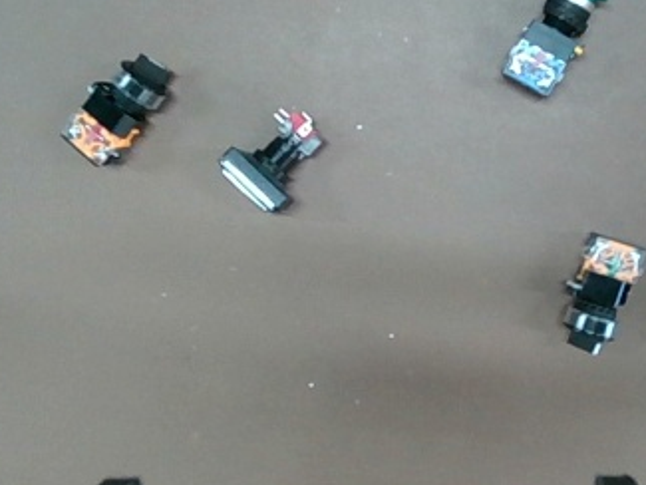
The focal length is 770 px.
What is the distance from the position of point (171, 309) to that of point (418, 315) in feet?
0.57

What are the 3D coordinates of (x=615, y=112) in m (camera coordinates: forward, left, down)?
(0.488, -0.193, -0.086)

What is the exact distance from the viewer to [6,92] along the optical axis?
559mm

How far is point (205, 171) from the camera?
21.34 inches

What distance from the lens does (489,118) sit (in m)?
0.50

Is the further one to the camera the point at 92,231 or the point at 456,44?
the point at 92,231

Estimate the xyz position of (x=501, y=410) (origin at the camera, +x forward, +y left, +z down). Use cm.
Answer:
(52.7, -12.5, 11.7)

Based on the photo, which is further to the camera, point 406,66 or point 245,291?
point 245,291

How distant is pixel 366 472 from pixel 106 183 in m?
0.27

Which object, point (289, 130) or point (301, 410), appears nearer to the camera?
point (289, 130)

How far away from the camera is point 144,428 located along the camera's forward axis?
57.6cm

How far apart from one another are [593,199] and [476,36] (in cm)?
13.4

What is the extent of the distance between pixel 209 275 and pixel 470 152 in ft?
0.66

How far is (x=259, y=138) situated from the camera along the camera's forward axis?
53.2 cm

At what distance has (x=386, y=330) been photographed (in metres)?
0.54

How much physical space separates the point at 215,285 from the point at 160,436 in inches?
4.70

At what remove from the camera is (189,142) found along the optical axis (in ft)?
1.78

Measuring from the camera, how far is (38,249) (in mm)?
571

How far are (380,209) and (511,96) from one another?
0.382 ft

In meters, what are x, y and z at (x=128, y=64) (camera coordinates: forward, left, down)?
(0.515, 0.125, -0.116)

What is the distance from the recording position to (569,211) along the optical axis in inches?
19.75
